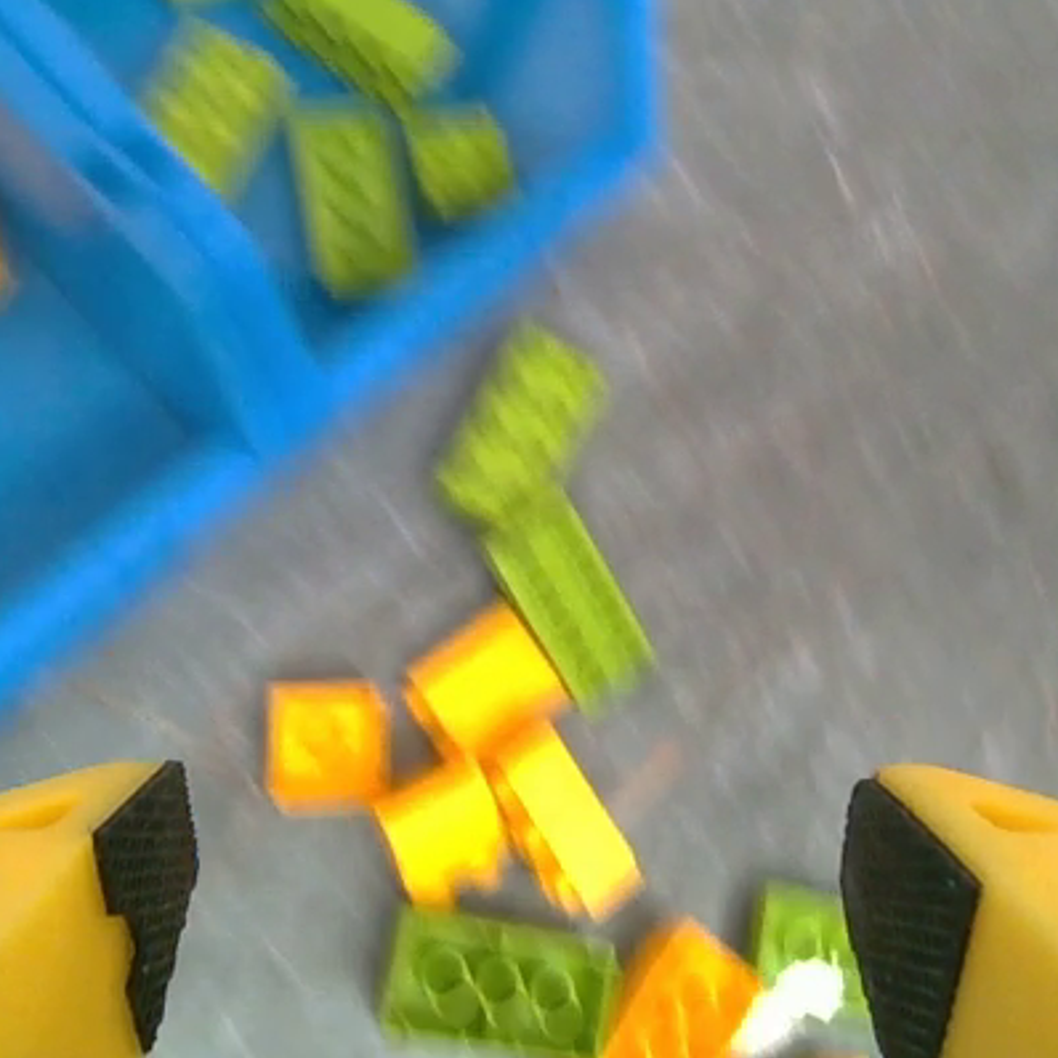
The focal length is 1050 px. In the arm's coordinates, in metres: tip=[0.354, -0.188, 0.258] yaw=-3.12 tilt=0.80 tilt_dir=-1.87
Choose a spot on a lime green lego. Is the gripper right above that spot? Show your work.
Lime green lego: pixel (527, 992)
Spot straight below the gripper: (286, 765)
Error right in the picture ≈ 0.071 m
Error up in the picture ≈ -0.063 m
Picture right, in the arm's axes = (cos(yaw), sin(yaw)) = (cos(-3.12), sin(-3.12)) = (-1.000, -0.022)
Picture up, in the arm's axes = (-sin(yaw), cos(yaw)) = (0.022, -1.000)
Move = error right × picture right + error up × picture up = 0.071 × (-1.000, -0.022) + (-0.063) × (0.022, -1.000) = (-0.072, 0.061) m
Target = tip + move = (0.354, -0.188) + (-0.072, 0.061) = (0.282, -0.127) m
Distance to move = √((-0.072)² + 0.061²) = 0.094 m
Lined up (within 0.02 m)? 0.094 ≥ 0.02, so no
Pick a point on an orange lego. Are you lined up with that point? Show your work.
Orange lego: pixel (325, 721)
Spot straight below the gripper: (286, 765)
Error right in the picture ≈ 0.011 m
Error up in the picture ≈ 0.012 m
Picture right, in the arm's axes = (cos(yaw), sin(yaw)) = (cos(-3.12), sin(-3.12)) = (-1.000, -0.022)
Picture up, in the arm's axes = (-sin(yaw), cos(yaw)) = (0.022, -1.000)
Move = error right × picture right + error up × picture up = 0.011 × (-1.000, -0.022) + 0.012 × (0.022, -1.000) = (-0.011, -0.012) m
Target = tip + move = (0.354, -0.188) + (-0.011, -0.012) = (0.343, -0.200) m
Distance to move = √((-0.011)² + (-0.012)²) = 0.016 m
Lined up (within 0.02 m)? 0.016 < 0.02, so yes
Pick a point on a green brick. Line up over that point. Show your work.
Green brick: pixel (556, 580)
Spot straight below the gripper: (286, 765)
Error right in the picture ≈ 0.080 m
Error up in the picture ≈ 0.055 m
Picture right, in the arm's axes = (cos(yaw), sin(yaw)) = (cos(-3.12), sin(-3.12)) = (-1.000, -0.022)
Picture up, in the arm's axes = (-sin(yaw), cos(yaw)) = (0.022, -1.000)
Move = error right × picture right + error up × picture up = 0.080 × (-1.000, -0.022) + 0.055 × (0.022, -1.000) = (-0.079, -0.057) m
Target = tip + move = (0.354, -0.188) + (-0.079, -0.057) = (0.275, -0.245) m
Distance to move = √((-0.079)² + (-0.057)²) = 0.097 m
Lined up to begin with (within 0.02 m)? 0.097 ≥ 0.02, so no
